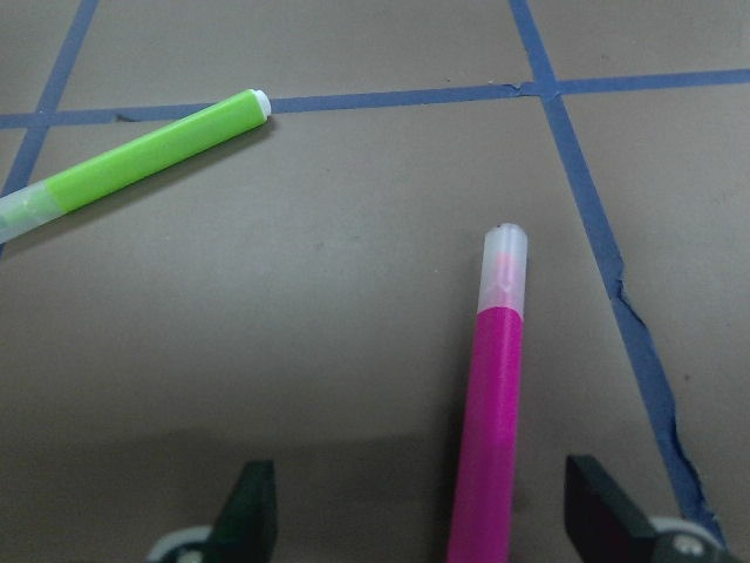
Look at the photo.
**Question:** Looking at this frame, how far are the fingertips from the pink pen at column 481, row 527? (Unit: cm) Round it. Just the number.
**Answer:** 2

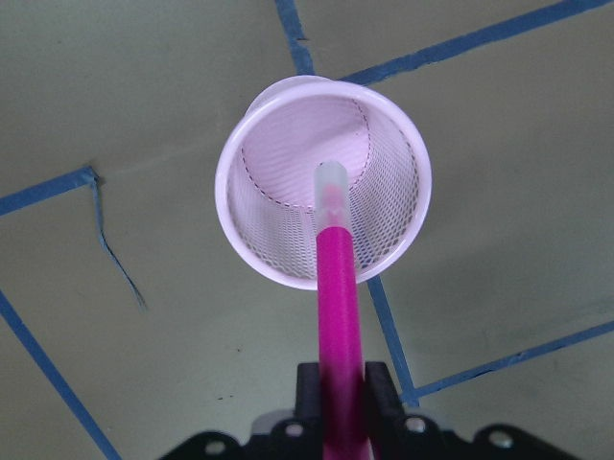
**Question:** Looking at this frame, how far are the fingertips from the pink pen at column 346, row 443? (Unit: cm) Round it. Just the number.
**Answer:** 2

